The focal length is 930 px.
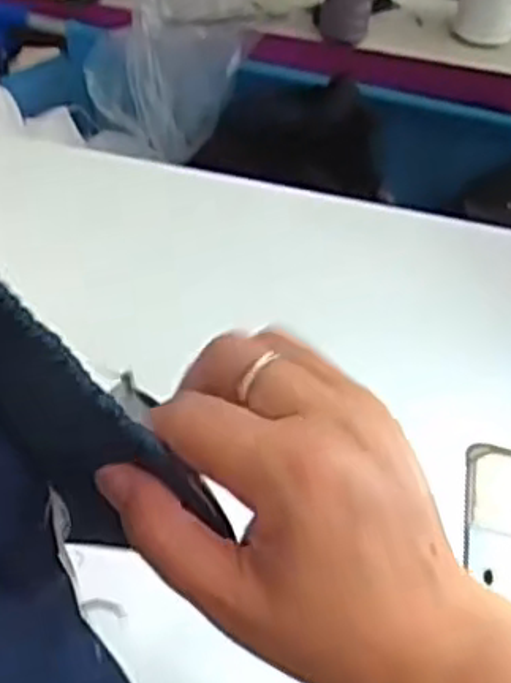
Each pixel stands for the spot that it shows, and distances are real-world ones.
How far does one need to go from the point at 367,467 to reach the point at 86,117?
2.637ft

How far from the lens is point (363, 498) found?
0.266 metres

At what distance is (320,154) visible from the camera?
3.043ft

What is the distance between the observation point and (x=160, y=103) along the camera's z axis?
843 millimetres

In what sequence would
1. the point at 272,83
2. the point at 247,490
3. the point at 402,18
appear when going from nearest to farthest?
the point at 247,490
the point at 272,83
the point at 402,18

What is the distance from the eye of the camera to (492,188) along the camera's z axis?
0.968 meters

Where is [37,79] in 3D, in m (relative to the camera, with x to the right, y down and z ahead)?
(-0.231, -0.277, 0.970)

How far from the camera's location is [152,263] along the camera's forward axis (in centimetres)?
66.2

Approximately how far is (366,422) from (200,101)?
0.684 metres

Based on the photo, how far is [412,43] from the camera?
101.6cm

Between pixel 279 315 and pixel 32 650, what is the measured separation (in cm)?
35.7

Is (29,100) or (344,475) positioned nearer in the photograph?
(344,475)

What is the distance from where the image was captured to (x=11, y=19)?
952 millimetres

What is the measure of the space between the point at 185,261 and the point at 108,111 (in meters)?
0.395

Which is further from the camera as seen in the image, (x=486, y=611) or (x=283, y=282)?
(x=283, y=282)

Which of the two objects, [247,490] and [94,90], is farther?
[94,90]

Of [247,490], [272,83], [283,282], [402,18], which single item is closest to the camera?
[247,490]

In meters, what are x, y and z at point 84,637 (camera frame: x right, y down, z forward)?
(-0.066, 0.114, 0.353)

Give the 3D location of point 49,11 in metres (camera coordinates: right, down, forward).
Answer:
(-0.212, -0.340, 0.945)

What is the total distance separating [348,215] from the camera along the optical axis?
26.30 inches

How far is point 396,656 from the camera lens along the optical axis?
0.263 metres

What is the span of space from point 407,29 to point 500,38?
0.102 meters

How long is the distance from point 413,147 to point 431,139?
0.019 m
